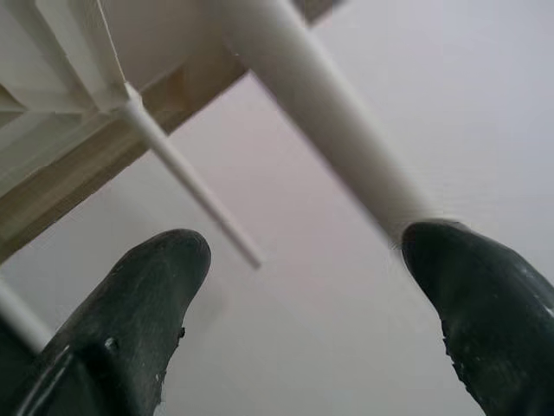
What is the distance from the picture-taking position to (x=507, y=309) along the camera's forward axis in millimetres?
63

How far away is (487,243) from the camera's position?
0.075m

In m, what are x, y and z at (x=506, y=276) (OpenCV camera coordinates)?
(0.043, 0.014, 0.065)

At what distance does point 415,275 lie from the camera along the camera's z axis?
9.6cm

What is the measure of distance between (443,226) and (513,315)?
1.14 inches

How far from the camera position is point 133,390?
0.061 m

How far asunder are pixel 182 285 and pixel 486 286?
0.064m

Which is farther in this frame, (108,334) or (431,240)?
(431,240)

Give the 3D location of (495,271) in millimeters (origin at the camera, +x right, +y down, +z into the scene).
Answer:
(42, 13, 67)

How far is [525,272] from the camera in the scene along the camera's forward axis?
65 mm

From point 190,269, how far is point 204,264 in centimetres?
1.2

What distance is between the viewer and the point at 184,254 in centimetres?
8.5

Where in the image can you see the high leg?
(320,113)

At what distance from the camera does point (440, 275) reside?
8.4 centimetres

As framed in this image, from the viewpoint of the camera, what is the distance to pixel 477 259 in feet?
0.235

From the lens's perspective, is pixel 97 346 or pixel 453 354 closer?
pixel 97 346
